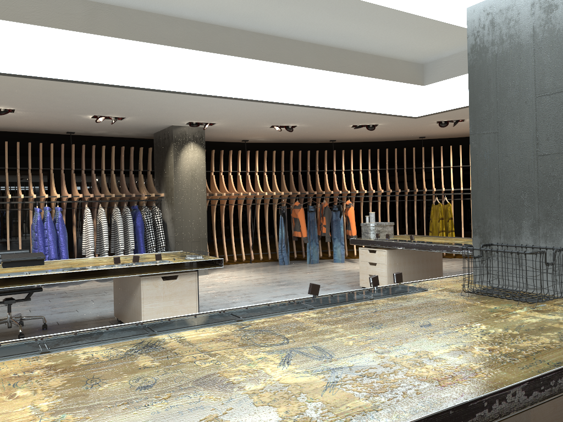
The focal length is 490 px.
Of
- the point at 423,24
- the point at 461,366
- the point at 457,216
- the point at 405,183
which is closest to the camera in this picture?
the point at 461,366

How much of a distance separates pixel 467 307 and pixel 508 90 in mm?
1365

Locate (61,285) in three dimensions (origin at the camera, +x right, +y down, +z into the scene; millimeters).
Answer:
(-3739, 1411, 8299)

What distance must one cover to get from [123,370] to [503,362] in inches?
49.7

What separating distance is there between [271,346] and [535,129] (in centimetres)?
201

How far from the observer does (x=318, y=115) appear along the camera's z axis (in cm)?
824

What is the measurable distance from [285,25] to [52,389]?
335 cm

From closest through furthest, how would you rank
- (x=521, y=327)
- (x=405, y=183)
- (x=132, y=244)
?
(x=521, y=327)
(x=132, y=244)
(x=405, y=183)

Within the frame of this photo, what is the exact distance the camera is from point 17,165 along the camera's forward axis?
8.67m

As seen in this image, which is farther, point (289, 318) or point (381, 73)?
point (381, 73)

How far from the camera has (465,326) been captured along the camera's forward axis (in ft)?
6.88

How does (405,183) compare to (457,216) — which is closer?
(405,183)

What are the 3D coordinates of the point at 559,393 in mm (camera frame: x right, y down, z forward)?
(870, 597, 1527)

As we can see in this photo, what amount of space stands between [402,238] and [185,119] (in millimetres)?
4086

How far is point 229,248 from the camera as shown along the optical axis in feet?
48.7

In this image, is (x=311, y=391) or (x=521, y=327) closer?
(x=311, y=391)

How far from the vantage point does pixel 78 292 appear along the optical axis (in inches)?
299

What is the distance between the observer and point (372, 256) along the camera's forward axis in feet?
22.6

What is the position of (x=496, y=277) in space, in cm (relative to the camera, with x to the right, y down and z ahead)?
(133, 47, 302)

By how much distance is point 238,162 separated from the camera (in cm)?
1089

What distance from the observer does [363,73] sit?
15.8 feet

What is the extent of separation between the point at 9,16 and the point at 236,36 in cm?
166

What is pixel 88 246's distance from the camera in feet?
27.8
